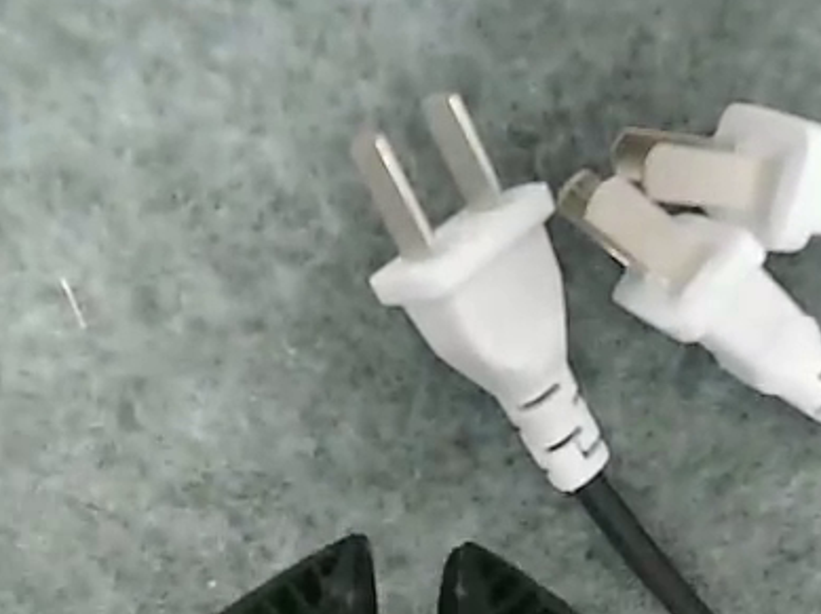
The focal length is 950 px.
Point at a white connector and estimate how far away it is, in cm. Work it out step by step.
Location: (473, 281)
Endpoints: (433, 347), (548, 238)
Size in the image = √((548 − 433)² + (347 − 238)²) = 158 px
Actual size ≈ 2.0 cm
Depth = focal length × actual size / size in the image = 950 × 2.0 / 158 = 12.0 cm
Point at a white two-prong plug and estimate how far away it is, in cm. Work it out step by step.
Location: (695, 281)
Endpoints: (707, 348), (765, 252)
Size in the image = √((765 − 707)² + (348 − 252)²) = 112 px
Actual size ≈ 1.3 cm
Depth = focal length × actual size / size in the image = 950 × 1.3 / 112 = 11.0 cm
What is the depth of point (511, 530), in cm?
13.7
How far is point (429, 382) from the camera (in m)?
0.133
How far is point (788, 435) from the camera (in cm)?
13.5
